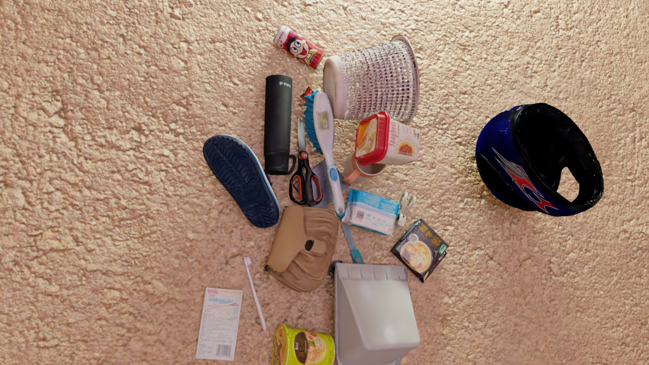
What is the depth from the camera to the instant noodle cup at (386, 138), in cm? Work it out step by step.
Edges: (355, 138), (419, 138)
Actual size across the line of sight: about 14.9 cm
Size in the image = 419 - 355 = 64 px
Focal length: about 470 px
Depth = focal length * actual size / size in the image = 470 * 14.9 / 64 = 109.4 cm
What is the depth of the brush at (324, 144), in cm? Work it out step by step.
Edges: (321, 91), (337, 216)
Actual size across the line of sight: about 30.9 cm
Size in the image = sqrt((337 - 321)^2 + (216 - 91)^2) = 126 px
Depth = focal length * actual size / size in the image = 470 * 30.9 / 126 = 115.3 cm
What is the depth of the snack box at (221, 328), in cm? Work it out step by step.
Edges: (223, 288), (213, 359)
Actual size across the line of sight: about 16.4 cm
Size in the image = sqrt((223 - 213)^2 + (359 - 288)^2) = 72 px
Depth = focal length * actual size / size in the image = 470 * 16.4 / 72 = 107.1 cm
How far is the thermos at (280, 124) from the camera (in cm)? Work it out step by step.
Edges: (277, 74), (278, 175)
Actual size across the line of sight: about 25.3 cm
Size in the image = sqrt((278 - 277)^2 + (175 - 74)^2) = 101 px
Depth = focal length * actual size / size in the image = 470 * 25.3 / 101 = 117.7 cm
